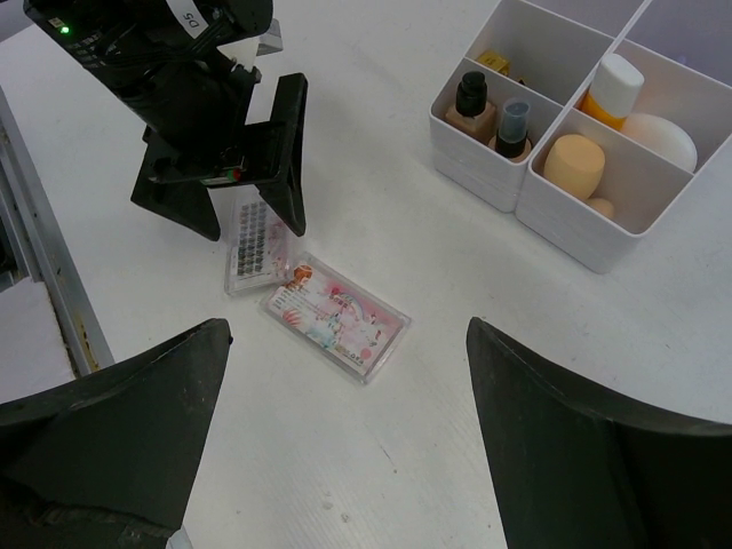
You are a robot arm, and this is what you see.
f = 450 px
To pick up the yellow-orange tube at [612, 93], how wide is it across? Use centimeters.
The real-world width of the yellow-orange tube at [612, 93] is close to 3.2 centimeters.
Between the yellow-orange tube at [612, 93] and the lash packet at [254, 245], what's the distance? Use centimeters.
The Euclidean distance from the yellow-orange tube at [612, 93] to the lash packet at [254, 245] measures 30.6 centimeters.
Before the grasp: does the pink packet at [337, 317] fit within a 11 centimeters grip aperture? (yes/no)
Yes.
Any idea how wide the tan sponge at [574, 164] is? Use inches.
A gripper closing on the tan sponge at [574, 164] needs an opening of about 1.6 inches.
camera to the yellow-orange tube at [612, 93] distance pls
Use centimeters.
The z-distance from the camera to the yellow-orange tube at [612, 93] is 29.5 centimeters.
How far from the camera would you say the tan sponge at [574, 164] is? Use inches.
The distance between the lens and the tan sponge at [574, 164] is 12.3 inches.
